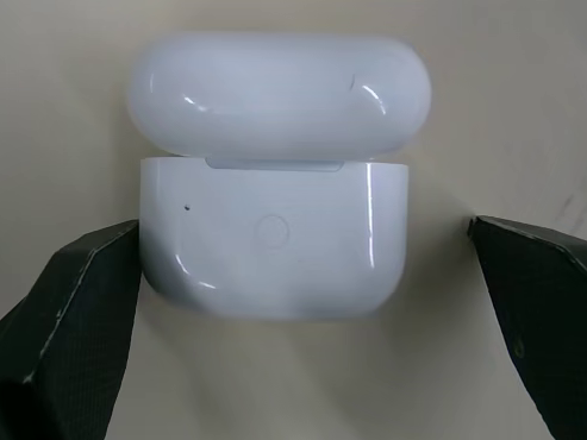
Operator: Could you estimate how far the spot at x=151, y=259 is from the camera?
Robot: Approximately 0.086 m.
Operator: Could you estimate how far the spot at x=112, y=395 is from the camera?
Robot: Approximately 0.075 m.
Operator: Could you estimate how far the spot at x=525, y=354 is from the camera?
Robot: Approximately 0.085 m.
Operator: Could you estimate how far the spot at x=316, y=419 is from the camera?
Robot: Approximately 0.110 m.
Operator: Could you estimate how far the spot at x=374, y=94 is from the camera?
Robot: Approximately 0.077 m.
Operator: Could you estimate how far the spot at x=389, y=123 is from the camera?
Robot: Approximately 0.080 m.
